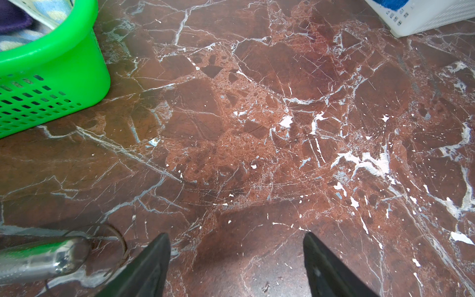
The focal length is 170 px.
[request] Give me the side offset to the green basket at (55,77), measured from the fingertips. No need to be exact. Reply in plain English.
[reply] The horizontal offset in the image from the tool tip to the green basket at (55,77) is 16 centimetres to the left.
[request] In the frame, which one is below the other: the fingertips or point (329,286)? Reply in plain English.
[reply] Point (329,286) appears below the fingertips in the frame.
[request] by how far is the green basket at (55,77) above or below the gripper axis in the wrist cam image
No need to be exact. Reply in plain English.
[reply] Viewed through the wrist-mounted camera, the green basket at (55,77) is displaced vertically from the gripper's boresight by 7 centimetres up.
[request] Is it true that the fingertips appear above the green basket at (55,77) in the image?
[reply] No.
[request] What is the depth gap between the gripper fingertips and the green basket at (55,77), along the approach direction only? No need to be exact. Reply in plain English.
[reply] Only counting the approach direction, the green basket at (55,77) is forward of the fingertip plane by 10 centimetres.
